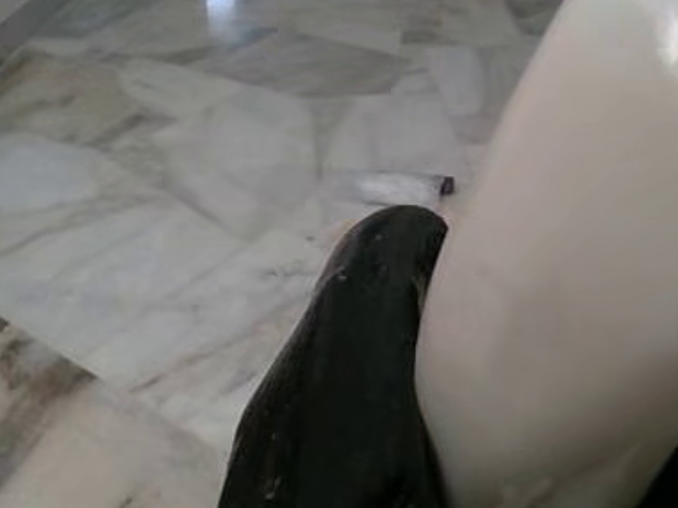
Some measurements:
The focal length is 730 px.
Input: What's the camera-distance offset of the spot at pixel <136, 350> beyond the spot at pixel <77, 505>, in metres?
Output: about 0.171 metres
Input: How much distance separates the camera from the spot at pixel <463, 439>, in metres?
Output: about 0.062 metres
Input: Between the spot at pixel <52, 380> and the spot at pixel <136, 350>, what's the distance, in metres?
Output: about 0.116 metres
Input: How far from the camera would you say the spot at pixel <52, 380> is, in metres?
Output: about 1.028 metres
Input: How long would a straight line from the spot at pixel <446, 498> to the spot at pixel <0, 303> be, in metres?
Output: about 1.203 metres
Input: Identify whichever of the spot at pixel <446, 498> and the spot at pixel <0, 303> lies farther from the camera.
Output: the spot at pixel <0, 303>
